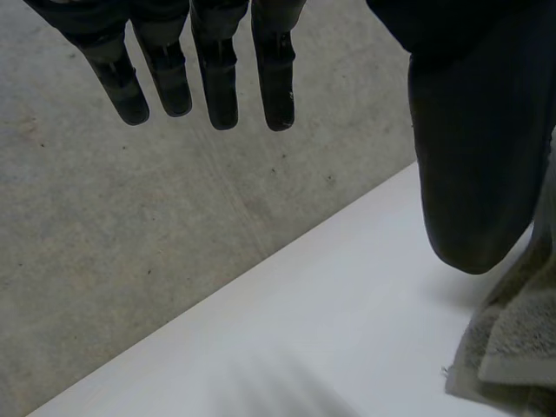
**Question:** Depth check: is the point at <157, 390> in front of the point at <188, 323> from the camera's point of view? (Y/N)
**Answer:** Y

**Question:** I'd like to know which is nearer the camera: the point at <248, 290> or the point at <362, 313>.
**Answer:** point at <362, 313>

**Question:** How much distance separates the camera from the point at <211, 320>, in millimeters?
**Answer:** 540

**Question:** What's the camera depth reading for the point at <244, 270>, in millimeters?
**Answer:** 691

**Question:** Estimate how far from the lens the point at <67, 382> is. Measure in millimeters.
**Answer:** 575

